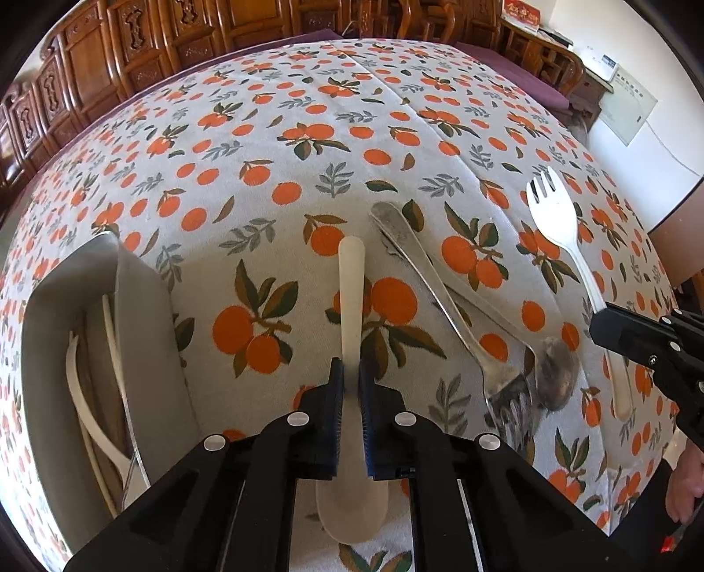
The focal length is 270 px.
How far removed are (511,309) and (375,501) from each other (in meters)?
0.135

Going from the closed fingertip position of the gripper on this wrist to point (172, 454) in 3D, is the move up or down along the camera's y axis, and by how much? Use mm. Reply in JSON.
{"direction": "down", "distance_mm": 31}

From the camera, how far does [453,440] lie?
7.3 centimetres

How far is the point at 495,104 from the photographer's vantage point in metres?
0.255

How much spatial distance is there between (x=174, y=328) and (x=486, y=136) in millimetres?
317

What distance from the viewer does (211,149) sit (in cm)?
19.6

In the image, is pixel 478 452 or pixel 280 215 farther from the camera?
pixel 280 215

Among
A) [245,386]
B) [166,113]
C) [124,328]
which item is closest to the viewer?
[124,328]

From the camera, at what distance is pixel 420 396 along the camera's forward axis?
12.9cm

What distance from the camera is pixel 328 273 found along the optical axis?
15.2cm

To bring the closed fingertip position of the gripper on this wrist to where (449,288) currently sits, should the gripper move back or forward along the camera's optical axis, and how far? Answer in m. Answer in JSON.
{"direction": "forward", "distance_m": 0.020}

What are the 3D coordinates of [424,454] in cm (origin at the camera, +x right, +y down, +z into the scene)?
(2.0, 4.3, 6.4)

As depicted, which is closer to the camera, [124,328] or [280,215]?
[124,328]

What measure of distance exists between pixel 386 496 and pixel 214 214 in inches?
8.02

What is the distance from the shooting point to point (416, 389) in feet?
0.427

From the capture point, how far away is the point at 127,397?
0.071 metres

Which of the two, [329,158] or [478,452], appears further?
[329,158]

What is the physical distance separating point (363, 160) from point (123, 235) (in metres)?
0.208

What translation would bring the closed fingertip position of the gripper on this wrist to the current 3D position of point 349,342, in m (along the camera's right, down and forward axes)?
(-0.001, -0.013, 0.004)

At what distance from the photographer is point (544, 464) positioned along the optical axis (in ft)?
0.364

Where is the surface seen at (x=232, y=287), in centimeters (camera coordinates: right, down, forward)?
(-7.0, -0.7, 14.7)

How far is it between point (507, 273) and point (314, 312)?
4.93 inches

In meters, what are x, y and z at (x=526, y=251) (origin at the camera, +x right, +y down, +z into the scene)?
(0.127, -0.035, 0.165)

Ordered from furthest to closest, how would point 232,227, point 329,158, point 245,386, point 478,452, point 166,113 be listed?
1. point 166,113
2. point 329,158
3. point 232,227
4. point 245,386
5. point 478,452

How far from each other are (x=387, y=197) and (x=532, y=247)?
115mm

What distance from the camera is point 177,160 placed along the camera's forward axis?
0.193 metres

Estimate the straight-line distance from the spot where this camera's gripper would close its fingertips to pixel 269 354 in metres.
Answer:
0.043
